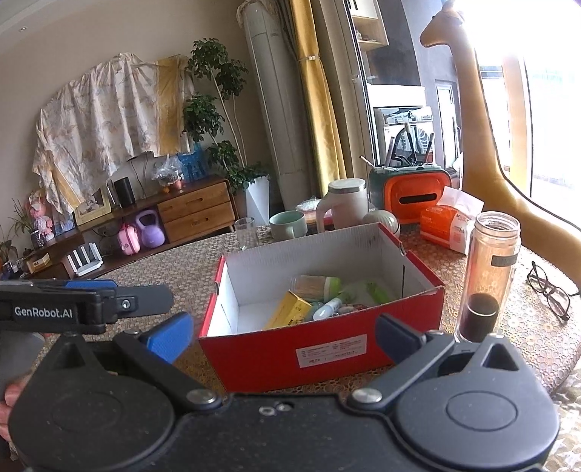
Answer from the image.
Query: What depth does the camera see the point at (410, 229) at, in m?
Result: 0.63 m
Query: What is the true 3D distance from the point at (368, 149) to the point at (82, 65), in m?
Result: 2.26 m
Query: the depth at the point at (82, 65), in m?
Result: 1.39 m
